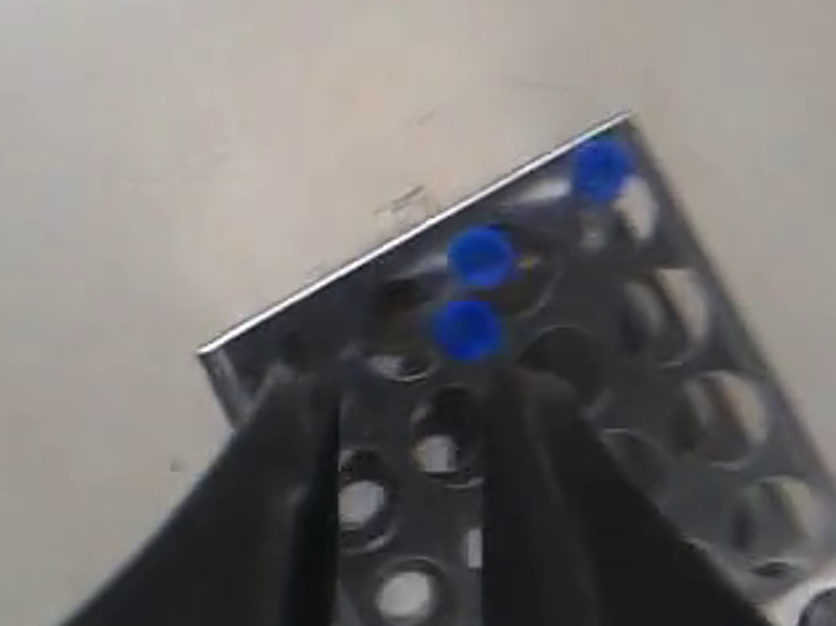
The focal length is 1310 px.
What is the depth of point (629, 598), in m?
0.080
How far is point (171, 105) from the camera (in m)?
0.378
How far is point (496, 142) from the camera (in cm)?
38.7
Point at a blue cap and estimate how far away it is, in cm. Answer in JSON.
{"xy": [464, 326], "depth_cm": 29.3}
